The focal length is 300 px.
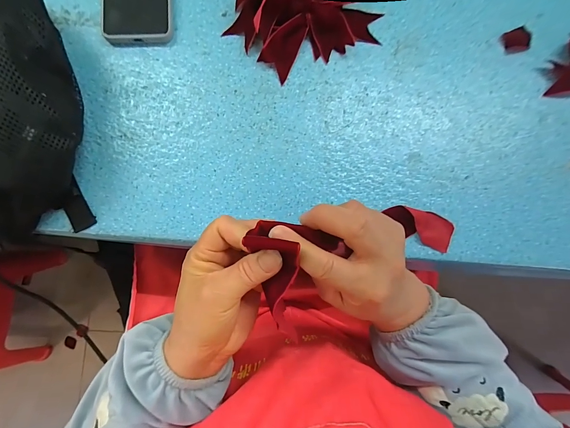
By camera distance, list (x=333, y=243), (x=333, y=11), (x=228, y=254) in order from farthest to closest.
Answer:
(x=333, y=11) → (x=228, y=254) → (x=333, y=243)

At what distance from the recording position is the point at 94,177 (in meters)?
0.325

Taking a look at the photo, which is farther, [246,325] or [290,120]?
[290,120]

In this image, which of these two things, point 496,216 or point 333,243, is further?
point 496,216

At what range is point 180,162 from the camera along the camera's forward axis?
13.04 inches

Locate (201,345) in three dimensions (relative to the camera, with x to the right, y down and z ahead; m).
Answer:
(-0.059, 0.093, 0.212)

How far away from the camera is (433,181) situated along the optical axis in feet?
1.089

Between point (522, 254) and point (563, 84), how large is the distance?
199mm

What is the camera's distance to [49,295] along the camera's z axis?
3.307 feet

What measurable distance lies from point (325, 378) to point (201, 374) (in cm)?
9.5

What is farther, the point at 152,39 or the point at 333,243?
the point at 152,39

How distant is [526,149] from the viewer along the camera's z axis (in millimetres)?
338

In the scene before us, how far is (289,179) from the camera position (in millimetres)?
331

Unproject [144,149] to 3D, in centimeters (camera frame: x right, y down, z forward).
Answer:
(-15.7, -7.2, 33.1)

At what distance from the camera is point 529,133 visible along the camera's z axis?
0.339 metres

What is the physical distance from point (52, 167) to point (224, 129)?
0.552 ft

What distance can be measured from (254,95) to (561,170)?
1.162 ft

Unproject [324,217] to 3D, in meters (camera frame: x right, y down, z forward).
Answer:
(0.027, 0.002, 0.203)

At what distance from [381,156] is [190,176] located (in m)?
0.215

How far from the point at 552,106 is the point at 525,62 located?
60mm

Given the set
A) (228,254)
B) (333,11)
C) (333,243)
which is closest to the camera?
(333,243)

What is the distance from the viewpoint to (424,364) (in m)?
0.256

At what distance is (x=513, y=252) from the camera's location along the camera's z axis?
1.065 feet
